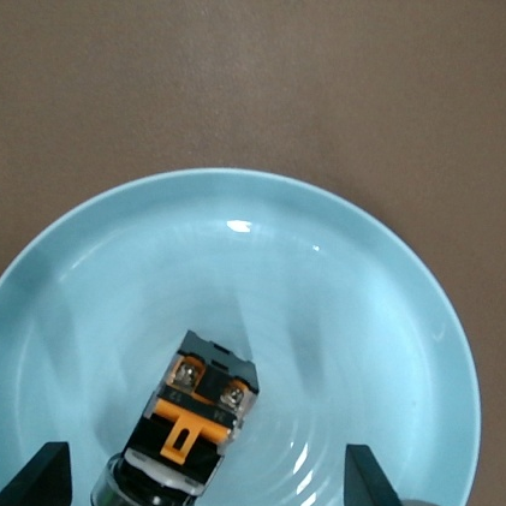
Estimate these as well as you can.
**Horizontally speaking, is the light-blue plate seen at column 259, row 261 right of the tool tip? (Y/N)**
Y

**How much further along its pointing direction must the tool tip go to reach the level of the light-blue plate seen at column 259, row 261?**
1.7 centimeters

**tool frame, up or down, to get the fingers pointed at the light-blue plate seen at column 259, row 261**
up

